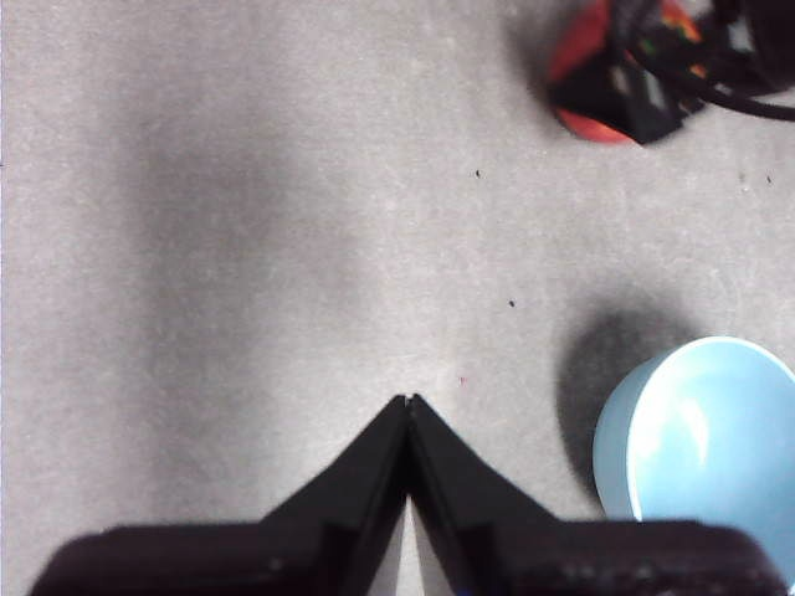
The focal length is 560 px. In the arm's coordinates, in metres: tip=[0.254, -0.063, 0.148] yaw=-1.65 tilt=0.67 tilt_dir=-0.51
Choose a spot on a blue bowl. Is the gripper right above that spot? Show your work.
Blue bowl: at (693, 441)
Going straight down, the gripper lands at: (313, 437)
Error right in the image ≈ 0.216 m
Error up in the image ≈ -0.004 m
Image right, in the arm's axes = (cos(yaw), sin(yaw)) = (cos(-1.65), sin(-1.65)) = (-0.079, -0.997)
Image up, in the arm's axes = (-sin(yaw), cos(yaw)) = (0.997, -0.079)
Move = error right × image right + error up × image up = 0.216 × (-0.079, -0.997) + (-0.004) × (0.997, -0.079) = (-0.021, -0.215) m
Goal = tip + move = (0.254, -0.063) + (-0.021, -0.215) = (0.233, -0.278) m
Length of the move = √((-0.021)² + (-0.215)²) = 0.216 m
Lined up (within 0.02 m)? 0.216 ≥ 0.02, so no
